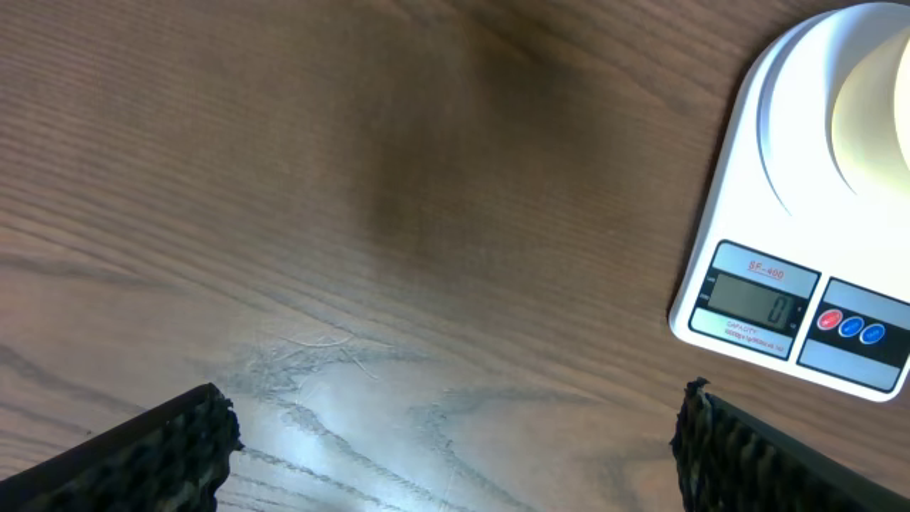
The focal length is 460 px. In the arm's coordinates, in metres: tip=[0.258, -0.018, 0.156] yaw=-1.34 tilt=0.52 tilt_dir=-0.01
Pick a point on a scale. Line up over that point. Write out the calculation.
Scale: at (794, 296)
Going straight down, the gripper lands at: (417, 330)
Error right in the image ≈ 0.215 m
Error up in the image ≈ 0.020 m
Image right, in the arm's axes = (cos(yaw), sin(yaw)) = (cos(-1.34), sin(-1.34)) = (0.229, -0.973)
Image up, in the arm's axes = (-sin(yaw), cos(yaw)) = (0.973, 0.229)
Move = error right * image right + error up * image up = 0.215 * (0.229, -0.973) + 0.020 * (0.973, 0.229) = (0.069, -0.205) m
Target = tip + move = (0.258, -0.018) + (0.069, -0.205) = (0.327, -0.223) m
Length of the move = sqrt(0.069^2 + (-0.205)^2) = 0.216 m
Lined up already (within 0.02 m)? 0.216 >= 0.02, so no
